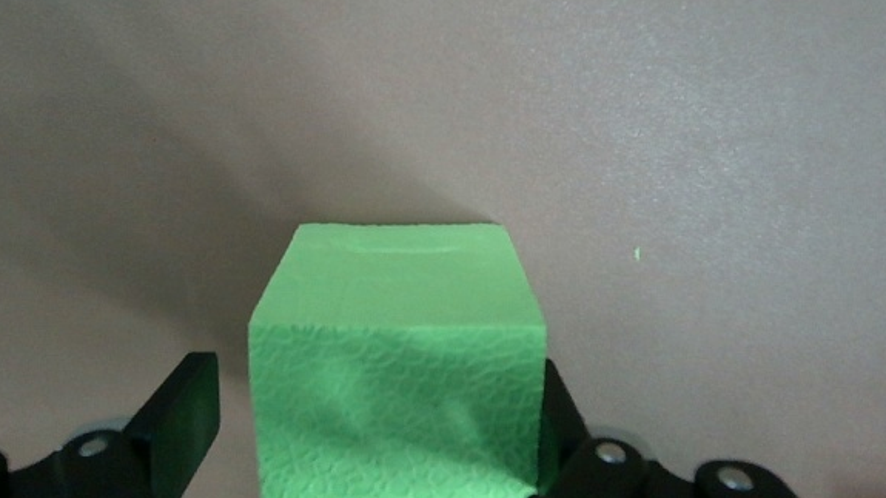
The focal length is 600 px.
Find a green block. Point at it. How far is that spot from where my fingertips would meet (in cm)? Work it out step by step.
Where the fingertips would meet: pixel (370, 394), depth: about 16.4 cm
Green block: pixel (398, 338), depth: about 11.7 cm
Ahead = object depth - fingertip depth = 11.7 - 16.4 = -4.7 cm
Right of the fingertips: about 0.8 cm
Down from the fingertips: about -2.9 cm
Total distance = sqrt(ahead^2 + right^2 + down^2) = sqrt((-4.7)^2 + 0.8^2 + (-2.9)^2) = 5.6 cm
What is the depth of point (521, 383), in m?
0.120
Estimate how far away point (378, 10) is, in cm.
16.1
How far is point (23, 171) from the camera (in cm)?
17.0
